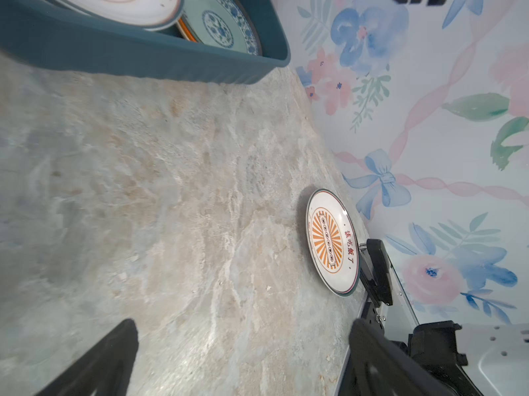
Operator: Say whether the arm needs to shift left or right to align with the dark teal plastic bin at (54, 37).
Robot: left
Operator: vertical offset of the dark teal plastic bin from the tool axis in the tool frame? In centimetres, please. Leave out the unit. Use signs: + is down.
Robot: -11.4
Operator: Would the dark teal plastic bin remain out ahead of the end effector after it moves 9 cm forward?
Robot: Yes
